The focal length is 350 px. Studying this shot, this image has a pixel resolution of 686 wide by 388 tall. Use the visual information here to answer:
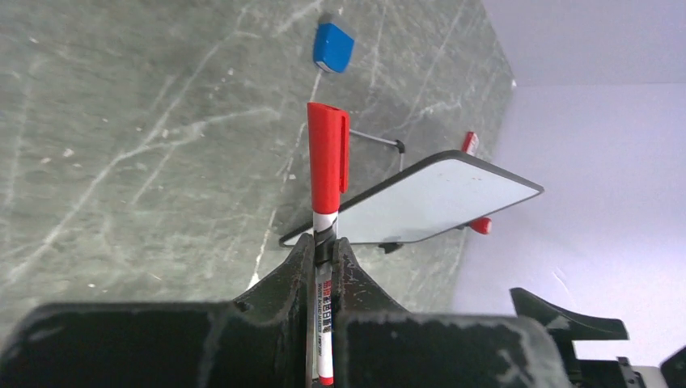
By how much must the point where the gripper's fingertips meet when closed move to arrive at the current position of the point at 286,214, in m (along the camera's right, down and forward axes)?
(-0.057, 0.003, 0.250)

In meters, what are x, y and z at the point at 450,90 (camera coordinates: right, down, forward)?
(0.200, -0.195, 0.638)

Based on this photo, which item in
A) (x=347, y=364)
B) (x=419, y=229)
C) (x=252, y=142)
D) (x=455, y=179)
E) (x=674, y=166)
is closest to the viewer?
(x=347, y=364)

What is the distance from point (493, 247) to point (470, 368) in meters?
0.912

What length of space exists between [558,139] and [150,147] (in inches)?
34.47

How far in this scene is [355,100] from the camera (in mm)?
449

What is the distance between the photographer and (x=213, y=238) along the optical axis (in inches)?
13.21

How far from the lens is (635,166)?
72.9 centimetres

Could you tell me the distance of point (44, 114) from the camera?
227 mm

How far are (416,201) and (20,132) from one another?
30.6 centimetres

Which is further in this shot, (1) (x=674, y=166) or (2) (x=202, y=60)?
(1) (x=674, y=166)

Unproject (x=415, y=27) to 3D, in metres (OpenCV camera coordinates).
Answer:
(0.109, -0.253, 0.518)

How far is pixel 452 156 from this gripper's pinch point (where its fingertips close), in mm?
142

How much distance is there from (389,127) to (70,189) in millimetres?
390

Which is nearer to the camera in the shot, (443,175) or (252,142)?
(443,175)

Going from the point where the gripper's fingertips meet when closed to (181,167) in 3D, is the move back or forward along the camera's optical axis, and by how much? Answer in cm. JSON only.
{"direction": "forward", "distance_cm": 15.2}

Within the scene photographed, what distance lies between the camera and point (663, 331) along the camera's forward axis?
64.4 centimetres

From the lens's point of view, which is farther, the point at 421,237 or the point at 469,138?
the point at 469,138

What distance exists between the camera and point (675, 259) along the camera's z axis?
25.91 inches

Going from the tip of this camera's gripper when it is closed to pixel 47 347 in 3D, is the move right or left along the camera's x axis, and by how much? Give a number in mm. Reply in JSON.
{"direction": "left", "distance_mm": 21}

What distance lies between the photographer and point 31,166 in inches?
8.95

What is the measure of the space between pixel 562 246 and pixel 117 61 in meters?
0.863

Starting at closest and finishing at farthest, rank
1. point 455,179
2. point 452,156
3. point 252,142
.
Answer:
1. point 452,156
2. point 455,179
3. point 252,142

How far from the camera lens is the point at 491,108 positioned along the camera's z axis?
795mm

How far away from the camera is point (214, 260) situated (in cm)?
34.2

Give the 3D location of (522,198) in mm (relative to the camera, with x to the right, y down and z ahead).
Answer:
(238, 3, 459)

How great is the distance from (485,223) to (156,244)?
1.983 feet
